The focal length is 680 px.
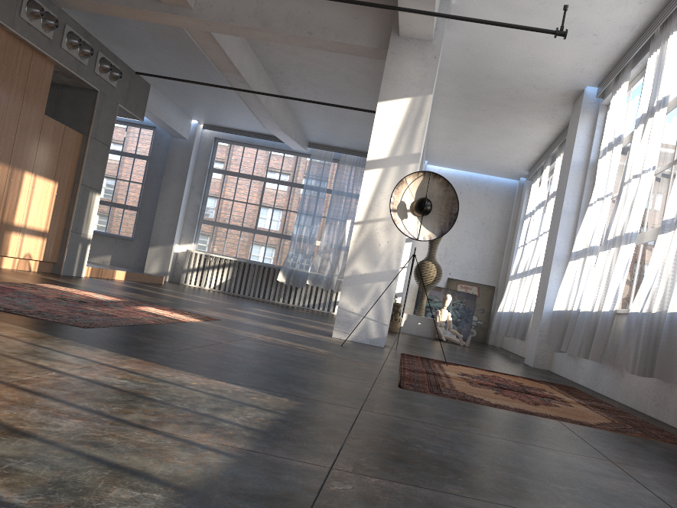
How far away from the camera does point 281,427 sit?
90.4 inches

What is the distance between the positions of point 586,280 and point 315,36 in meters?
4.25

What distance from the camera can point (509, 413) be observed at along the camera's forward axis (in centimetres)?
380

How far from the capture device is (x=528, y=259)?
12.8 meters

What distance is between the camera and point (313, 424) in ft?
8.03

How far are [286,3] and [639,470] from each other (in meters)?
6.82

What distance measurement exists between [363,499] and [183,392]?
1.18 m

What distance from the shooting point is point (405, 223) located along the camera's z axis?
709 centimetres

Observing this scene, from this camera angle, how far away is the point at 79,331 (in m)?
3.84

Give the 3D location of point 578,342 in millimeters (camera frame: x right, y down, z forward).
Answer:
(2539, 933, 7046)

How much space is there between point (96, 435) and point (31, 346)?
57.1 inches

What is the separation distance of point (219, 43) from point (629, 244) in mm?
5908

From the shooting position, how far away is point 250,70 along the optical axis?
428 inches

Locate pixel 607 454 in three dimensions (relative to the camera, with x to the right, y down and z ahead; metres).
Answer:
(1.22, 0.91, 3.01)

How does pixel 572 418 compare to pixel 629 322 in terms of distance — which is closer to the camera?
pixel 572 418

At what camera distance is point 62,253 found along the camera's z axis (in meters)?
9.89

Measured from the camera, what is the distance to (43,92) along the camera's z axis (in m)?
8.87

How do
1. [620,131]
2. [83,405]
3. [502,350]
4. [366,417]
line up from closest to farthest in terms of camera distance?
[83,405]
[366,417]
[620,131]
[502,350]

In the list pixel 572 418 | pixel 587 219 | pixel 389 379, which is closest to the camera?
pixel 572 418

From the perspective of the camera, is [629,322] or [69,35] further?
[69,35]

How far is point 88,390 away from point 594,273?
613 centimetres

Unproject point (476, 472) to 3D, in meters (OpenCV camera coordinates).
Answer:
(0.45, 0.71, 2.16)

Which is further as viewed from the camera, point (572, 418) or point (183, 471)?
point (572, 418)
